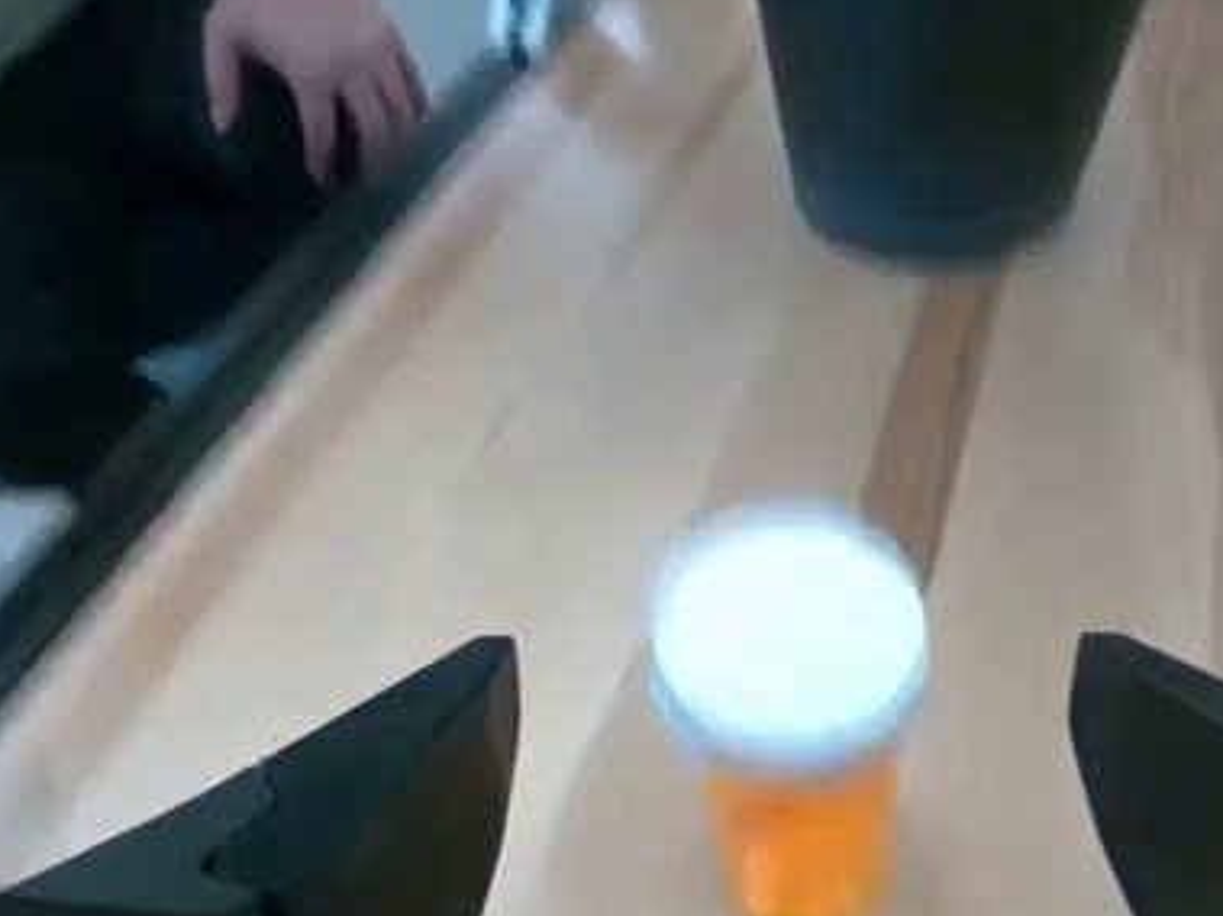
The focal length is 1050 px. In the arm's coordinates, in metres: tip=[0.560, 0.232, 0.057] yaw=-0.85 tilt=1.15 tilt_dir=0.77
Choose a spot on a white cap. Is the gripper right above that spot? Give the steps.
White cap: at (785, 720)
Where the gripper would land: (803, 682)
Gap right in the image ≈ -0.002 m
Gap up in the image ≈ -0.009 m
Image right, in the arm's axes = (cos(yaw), sin(yaw)) = (cos(-0.85), sin(-0.85)) = (0.660, -0.751)
Image up, in the arm's axes = (-sin(yaw), cos(yaw)) = (0.751, 0.660)
Move = gap right * image right + gap up * image up = -0.002 * (0.660, -0.751) + (-0.009) * (0.751, 0.660) = (-0.008, -0.004) m
Goal = tip + move = (0.560, 0.232) + (-0.008, -0.004) = (0.552, 0.228) m
Distance to move = sqrt((-0.008)^2 + (-0.004)^2) = 0.009 m
Lined up (within 0.02 m)? 0.009 < 0.02, so yes
